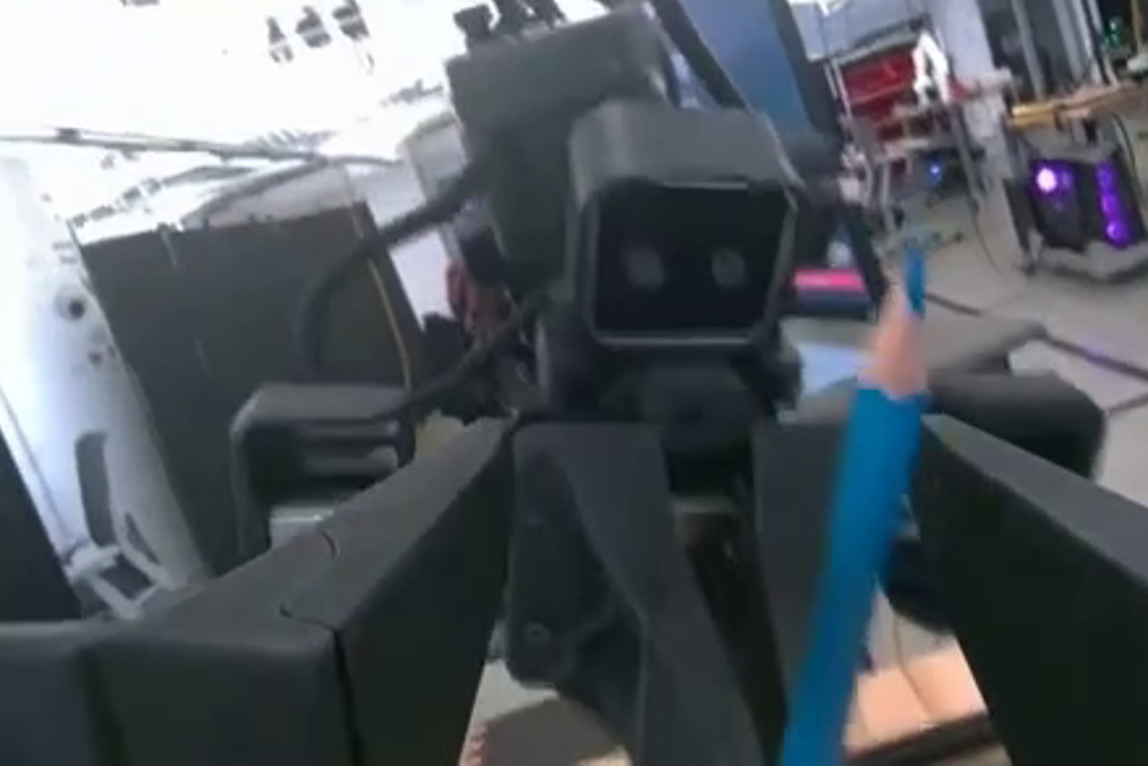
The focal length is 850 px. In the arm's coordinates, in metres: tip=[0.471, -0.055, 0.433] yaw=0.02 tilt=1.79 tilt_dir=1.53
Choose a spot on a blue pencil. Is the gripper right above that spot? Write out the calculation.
Blue pencil: at (859, 537)
Going straight down, the gripper lands at: (776, 692)
Offset right in the image ≈ 0.014 m
Offset up in the image ≈ -0.012 m (measured in the arm's xy plane; from this camera angle, the point appears above the landing spot)
Image right, in the arm's axes = (cos(yaw), sin(yaw)) = (cos(0.02), sin(0.02)) = (1.000, 0.020)
Image up, in the arm's axes = (-sin(yaw), cos(yaw)) = (-0.020, 1.000)
Move = offset right · image right + offset up · image up = 0.014 · (1.000, 0.020) + (-0.012) · (-0.020, 1.000) = (0.014, -0.012) m
New position = tip + move = (0.471, -0.055) + (0.014, -0.012) = (0.485, -0.067) m
Distance to move = √(0.014² + (-0.012)²) = 0.018 m
Lined up (within 0.02 m)? 0.018 < 0.02, so yes
